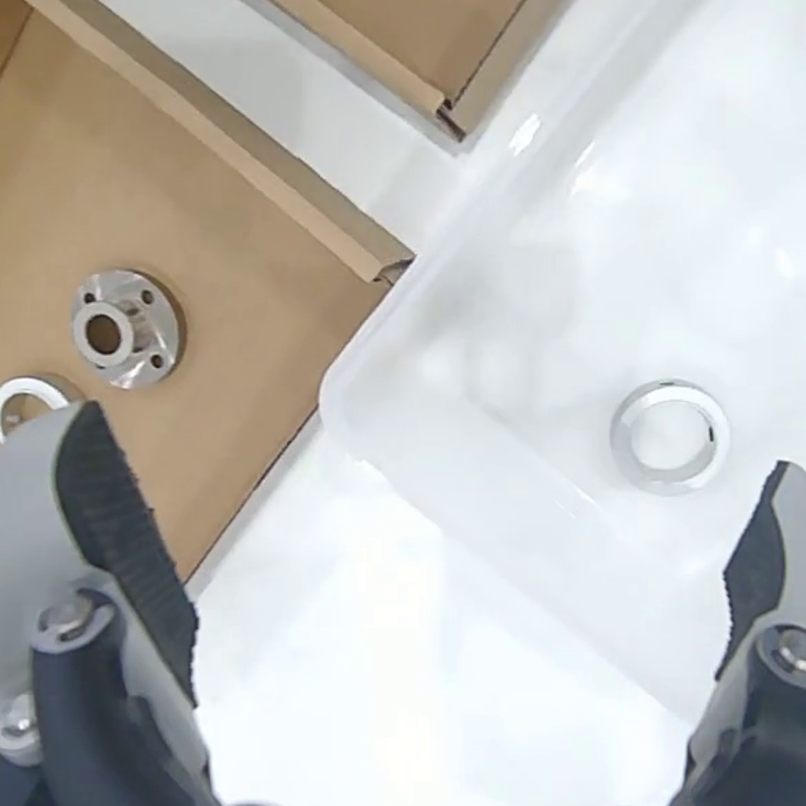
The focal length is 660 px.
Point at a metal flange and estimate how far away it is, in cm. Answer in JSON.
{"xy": [121, 335], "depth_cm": 30.2}
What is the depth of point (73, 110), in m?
0.285
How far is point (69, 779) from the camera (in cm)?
6.7
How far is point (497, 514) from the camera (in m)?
0.251
